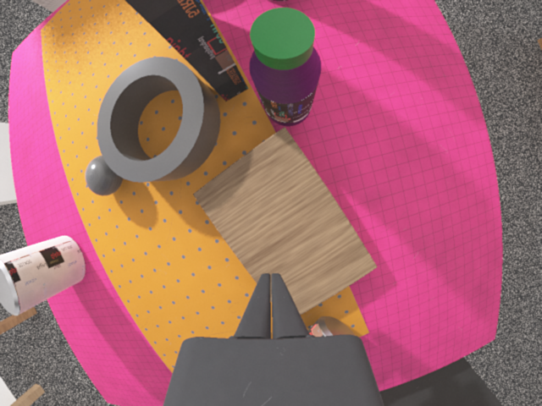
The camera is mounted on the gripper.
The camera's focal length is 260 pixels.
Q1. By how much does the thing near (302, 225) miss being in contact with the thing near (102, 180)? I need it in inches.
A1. approx. 3.3 in

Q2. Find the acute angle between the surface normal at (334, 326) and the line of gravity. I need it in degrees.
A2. approx. 90°

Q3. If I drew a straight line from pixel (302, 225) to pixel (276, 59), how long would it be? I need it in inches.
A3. approx. 5.6 in

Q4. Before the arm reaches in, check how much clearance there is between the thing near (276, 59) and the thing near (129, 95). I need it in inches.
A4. approx. 1.7 in

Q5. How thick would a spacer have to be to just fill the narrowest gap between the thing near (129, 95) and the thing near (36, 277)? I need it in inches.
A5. approx. 5.6 in

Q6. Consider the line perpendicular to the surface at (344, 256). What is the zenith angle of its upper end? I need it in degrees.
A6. approx. 0°

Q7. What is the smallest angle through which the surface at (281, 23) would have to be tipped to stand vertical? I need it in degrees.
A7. approx. 90°

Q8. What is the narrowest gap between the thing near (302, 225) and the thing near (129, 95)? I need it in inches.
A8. approx. 0.8 in

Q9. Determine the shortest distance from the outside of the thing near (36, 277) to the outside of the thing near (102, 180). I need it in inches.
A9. approx. 3.7 in

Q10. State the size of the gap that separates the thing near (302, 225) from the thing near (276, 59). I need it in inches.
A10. approx. 0.2 in

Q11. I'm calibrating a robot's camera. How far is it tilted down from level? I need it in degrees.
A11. approx. 82°

